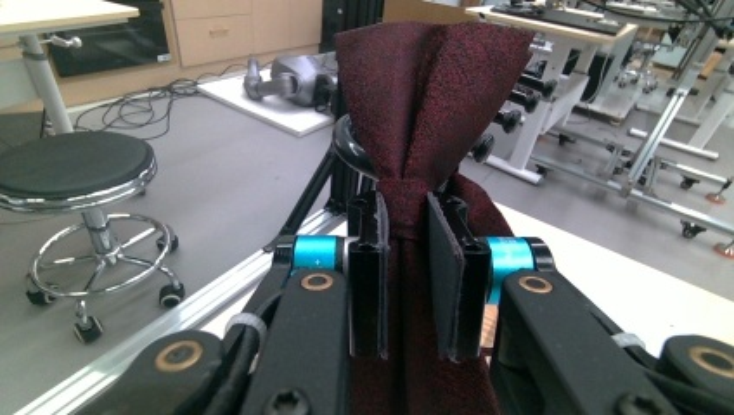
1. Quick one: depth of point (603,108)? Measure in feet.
9.3 ft
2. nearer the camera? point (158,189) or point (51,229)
point (51,229)
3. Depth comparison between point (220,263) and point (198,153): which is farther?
point (198,153)
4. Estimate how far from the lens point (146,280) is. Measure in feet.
3.5 ft
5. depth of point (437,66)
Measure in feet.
0.3 ft
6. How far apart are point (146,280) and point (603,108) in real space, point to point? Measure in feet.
10.3 ft
